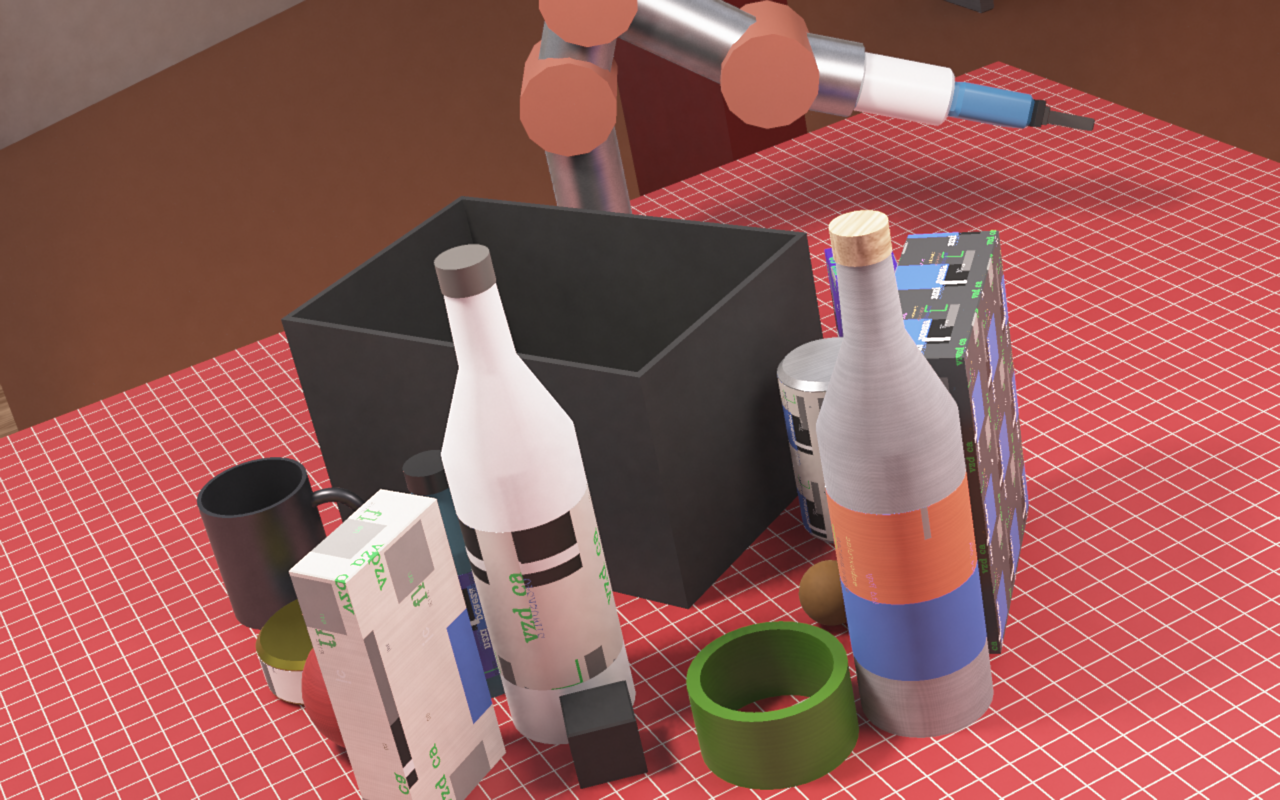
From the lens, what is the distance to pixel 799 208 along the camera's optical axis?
179.0cm

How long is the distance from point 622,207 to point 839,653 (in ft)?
1.887

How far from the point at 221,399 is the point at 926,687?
0.769 meters

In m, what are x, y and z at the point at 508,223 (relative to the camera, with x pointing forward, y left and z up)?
(1.483, 0.097, 0.130)

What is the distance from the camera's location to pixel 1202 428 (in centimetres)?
135.4

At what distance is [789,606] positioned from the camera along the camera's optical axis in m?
1.262

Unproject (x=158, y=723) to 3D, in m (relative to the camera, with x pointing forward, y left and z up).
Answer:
(1.278, 0.306, -0.205)

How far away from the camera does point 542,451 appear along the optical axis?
1.099 meters

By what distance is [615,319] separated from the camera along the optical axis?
1.470 m

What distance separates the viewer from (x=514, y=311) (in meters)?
1.527

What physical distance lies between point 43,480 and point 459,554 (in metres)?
0.554

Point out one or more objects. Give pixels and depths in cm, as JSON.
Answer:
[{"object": "ball", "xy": [823, 594], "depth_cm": 121.3}]

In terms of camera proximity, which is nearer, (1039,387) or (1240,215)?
(1039,387)

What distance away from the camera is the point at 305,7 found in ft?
17.409

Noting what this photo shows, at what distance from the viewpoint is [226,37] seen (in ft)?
17.018

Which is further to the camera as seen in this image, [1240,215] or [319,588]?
[1240,215]

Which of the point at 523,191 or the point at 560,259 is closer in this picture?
the point at 560,259

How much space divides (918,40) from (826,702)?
3301 millimetres
